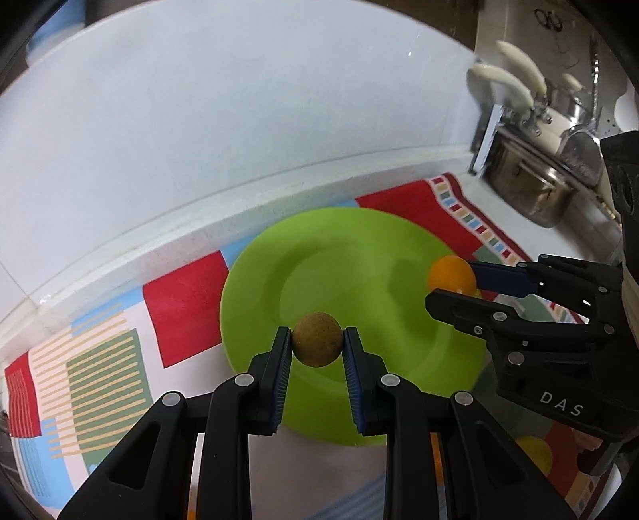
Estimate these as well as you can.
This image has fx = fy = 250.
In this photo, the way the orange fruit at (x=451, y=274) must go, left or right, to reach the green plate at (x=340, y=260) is left.
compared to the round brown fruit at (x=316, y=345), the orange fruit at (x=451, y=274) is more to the right in this shot.
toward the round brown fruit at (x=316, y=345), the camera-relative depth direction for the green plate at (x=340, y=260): closer
